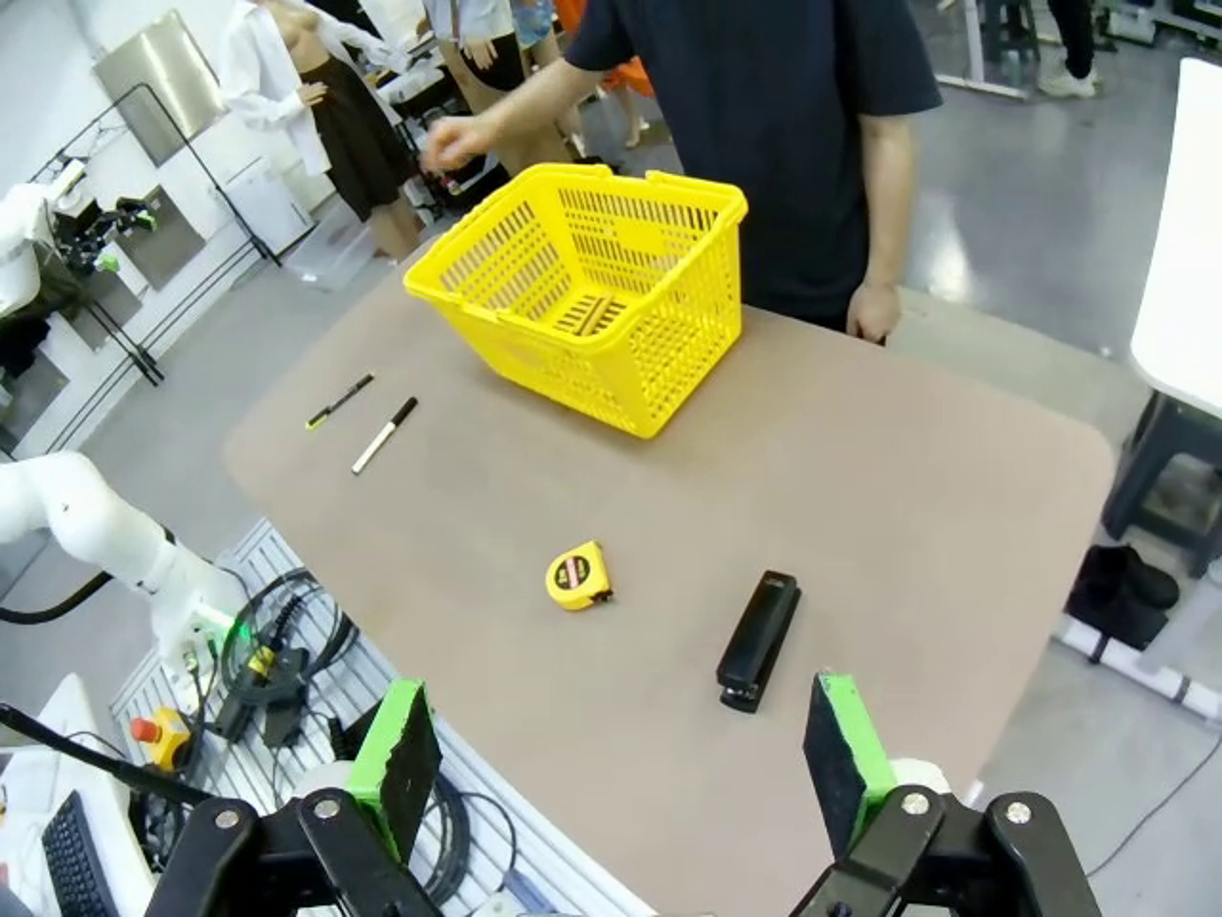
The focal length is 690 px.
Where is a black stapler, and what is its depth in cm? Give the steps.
Position in the image: (753, 650)
Opposite edges: (731, 705), (781, 573)
Apparent size = sqrt((781 - 731)^2 + (705 - 573)^2) = 141 px
Actual size: about 11.9 cm
Distance from the camera = focal length * actual size / apparent size = 690 * 11.9 / 141 = 58.2 cm
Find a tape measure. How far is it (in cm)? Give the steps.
Position in the image: (579, 581)
Opposite edges: (549, 590), (606, 567)
Apparent size = sqrt((606 - 549)^2 + (590 - 567)^2) = 61 px
Actual size: about 5.9 cm
Distance from the camera = focal length * actual size / apparent size = 690 * 5.9 / 61 = 66.7 cm
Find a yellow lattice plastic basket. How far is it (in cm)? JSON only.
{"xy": [587, 281], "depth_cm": 94.7}
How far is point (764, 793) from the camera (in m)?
0.505
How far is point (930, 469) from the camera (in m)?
0.625
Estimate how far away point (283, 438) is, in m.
1.023
